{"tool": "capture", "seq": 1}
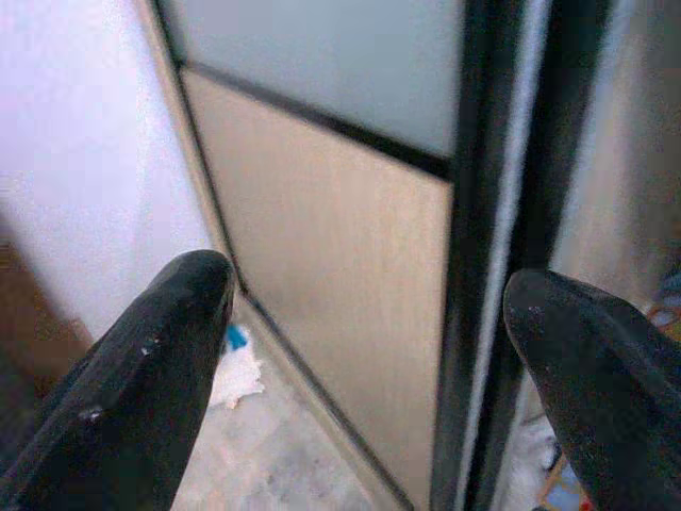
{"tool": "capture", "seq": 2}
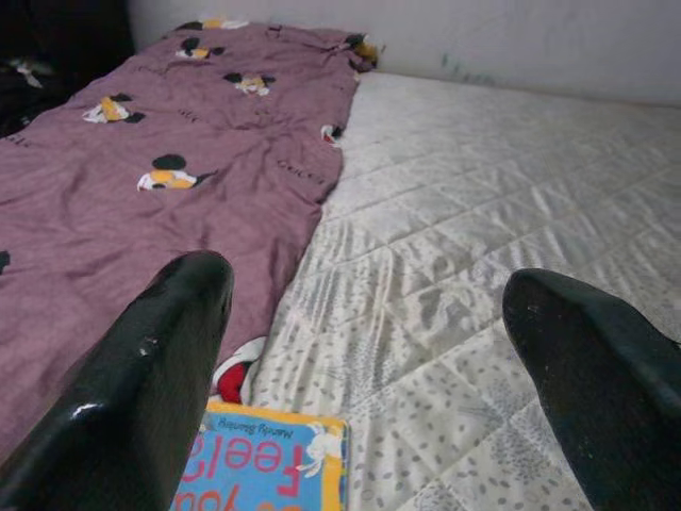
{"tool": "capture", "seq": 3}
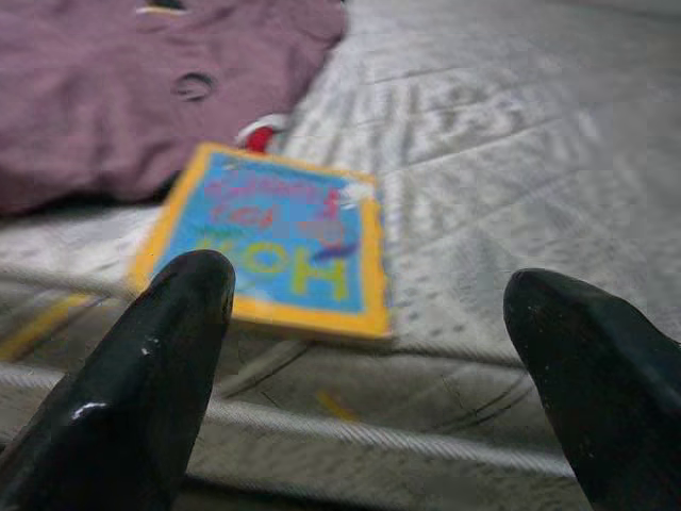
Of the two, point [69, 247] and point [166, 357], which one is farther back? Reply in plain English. Comparing how far point [69, 247] and point [166, 357] are from the camera, the farther is point [69, 247].
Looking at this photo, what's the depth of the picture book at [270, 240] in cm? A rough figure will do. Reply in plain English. Measured from the camera, the picture book at [270, 240] is 31 cm away.
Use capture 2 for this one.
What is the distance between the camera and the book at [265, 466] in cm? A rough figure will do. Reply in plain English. The book at [265, 466] is at a depth of 37 cm.
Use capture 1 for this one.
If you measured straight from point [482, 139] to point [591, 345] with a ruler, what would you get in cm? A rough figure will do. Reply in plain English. Measured point to point, point [482, 139] and point [591, 345] are 22 cm apart.
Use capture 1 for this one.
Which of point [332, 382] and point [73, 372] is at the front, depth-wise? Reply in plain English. Looking at point [332, 382] and point [73, 372], the camera sits closer to point [73, 372].
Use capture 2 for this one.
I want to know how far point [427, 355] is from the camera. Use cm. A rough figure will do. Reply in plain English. From where the picture was taken, point [427, 355] is about 49 cm away.
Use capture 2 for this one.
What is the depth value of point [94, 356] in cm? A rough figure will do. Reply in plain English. The z-distance from the camera to point [94, 356] is 6 cm.
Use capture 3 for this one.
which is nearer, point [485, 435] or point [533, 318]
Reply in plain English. The nearer to the camera, of point [485, 435] and point [533, 318], is point [533, 318].
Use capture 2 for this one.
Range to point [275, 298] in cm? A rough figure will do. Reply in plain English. The estimated depth of point [275, 298] from the camera is 52 cm.
